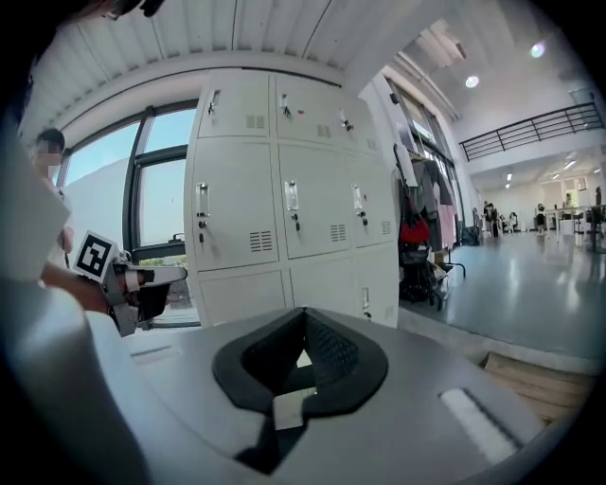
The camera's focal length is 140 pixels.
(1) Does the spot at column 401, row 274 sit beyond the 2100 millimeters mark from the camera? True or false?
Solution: false
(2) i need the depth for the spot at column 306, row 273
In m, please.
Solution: 0.486
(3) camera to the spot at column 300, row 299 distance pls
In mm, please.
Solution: 476
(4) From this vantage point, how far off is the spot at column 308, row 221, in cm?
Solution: 49.5
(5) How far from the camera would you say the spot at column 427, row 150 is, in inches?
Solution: 91.8
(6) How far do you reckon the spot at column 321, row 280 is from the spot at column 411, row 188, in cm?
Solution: 122.8
